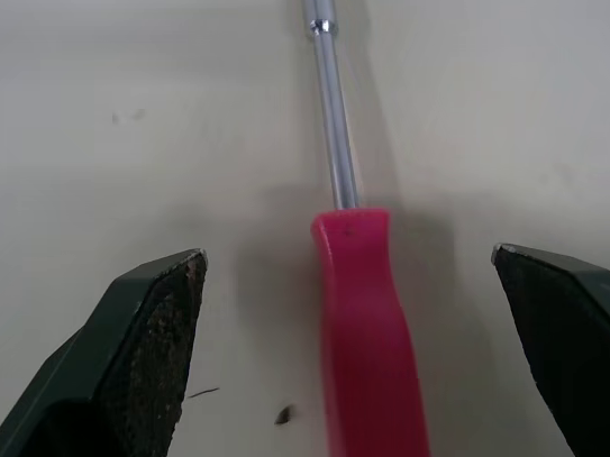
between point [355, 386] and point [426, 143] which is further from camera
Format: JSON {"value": "point [426, 143]"}
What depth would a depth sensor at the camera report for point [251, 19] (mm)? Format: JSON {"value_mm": 131}
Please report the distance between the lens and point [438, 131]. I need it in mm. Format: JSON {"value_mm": 121}
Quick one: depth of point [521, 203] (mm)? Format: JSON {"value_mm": 116}
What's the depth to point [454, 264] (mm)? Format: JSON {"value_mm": 110}
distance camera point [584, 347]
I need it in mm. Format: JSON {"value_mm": 68}
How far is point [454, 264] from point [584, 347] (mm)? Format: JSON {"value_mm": 43}
